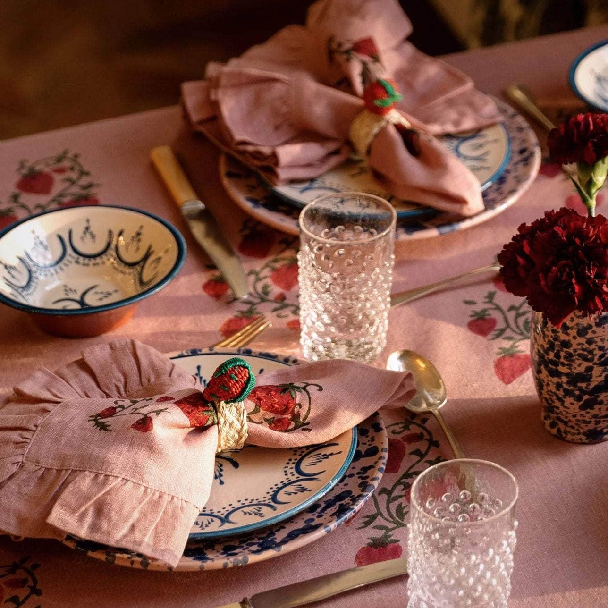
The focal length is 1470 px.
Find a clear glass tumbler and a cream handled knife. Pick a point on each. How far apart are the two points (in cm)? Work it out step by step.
Clear glass tumbler: pixel (345, 275), depth ≈ 116.3 cm
Cream handled knife: pixel (200, 220), depth ≈ 137.3 cm
Difference across the image ≈ 13.4 cm
Depth difference = 137.3 - 116.3 = 21.0 cm
Distance = sqrt(difference across the image^2 + depth difference^2) = sqrt(13.4^2 + 21.0^2) = 24.9 cm
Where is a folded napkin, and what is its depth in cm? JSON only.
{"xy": [139, 443], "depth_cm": 99.4}
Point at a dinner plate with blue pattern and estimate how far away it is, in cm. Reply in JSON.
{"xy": [274, 495], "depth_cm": 101.8}
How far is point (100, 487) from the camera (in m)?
0.976
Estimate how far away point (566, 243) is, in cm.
99.5
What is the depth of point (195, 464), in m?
1.000
